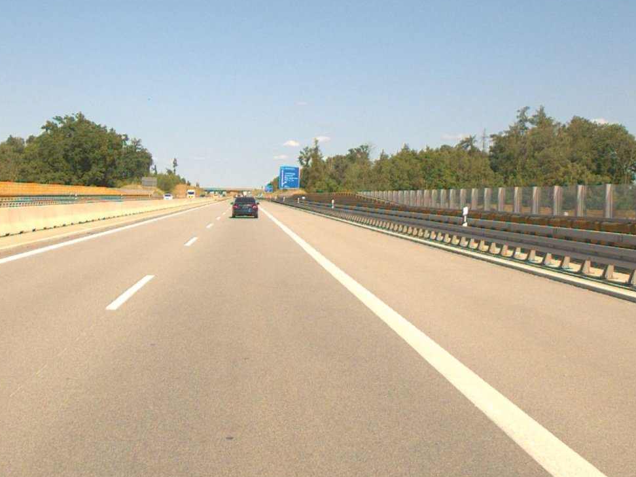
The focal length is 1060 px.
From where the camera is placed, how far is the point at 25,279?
18.4 m

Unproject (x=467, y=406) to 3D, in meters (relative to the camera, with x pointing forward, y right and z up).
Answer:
(7.87, 1.09, -1.17)

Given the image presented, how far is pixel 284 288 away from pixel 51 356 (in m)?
7.98

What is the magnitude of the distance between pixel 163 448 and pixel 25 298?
937cm

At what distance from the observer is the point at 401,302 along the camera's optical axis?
1533cm

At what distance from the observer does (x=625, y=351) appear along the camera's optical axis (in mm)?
10801

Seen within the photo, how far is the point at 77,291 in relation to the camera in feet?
53.2

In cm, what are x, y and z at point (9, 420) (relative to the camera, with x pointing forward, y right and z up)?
(708, -208, -117)

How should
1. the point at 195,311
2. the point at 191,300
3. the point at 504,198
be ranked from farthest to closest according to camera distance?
the point at 504,198, the point at 191,300, the point at 195,311

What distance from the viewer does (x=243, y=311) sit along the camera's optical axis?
1399 cm

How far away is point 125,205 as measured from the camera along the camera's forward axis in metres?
64.6

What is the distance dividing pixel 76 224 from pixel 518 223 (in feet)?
72.8

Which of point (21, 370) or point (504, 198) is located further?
point (504, 198)

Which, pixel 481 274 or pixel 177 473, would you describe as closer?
pixel 177 473

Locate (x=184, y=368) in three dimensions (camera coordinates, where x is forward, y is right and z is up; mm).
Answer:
(9344, -1185, -1088)

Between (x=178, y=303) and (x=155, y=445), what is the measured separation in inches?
329

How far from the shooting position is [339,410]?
762 cm

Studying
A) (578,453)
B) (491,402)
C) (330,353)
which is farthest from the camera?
(330,353)

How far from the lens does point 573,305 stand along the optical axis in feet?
49.8

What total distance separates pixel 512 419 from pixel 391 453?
1.37m

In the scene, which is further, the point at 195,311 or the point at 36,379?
the point at 195,311

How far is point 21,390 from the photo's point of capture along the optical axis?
8.14 m

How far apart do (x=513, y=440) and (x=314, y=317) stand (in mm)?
6691
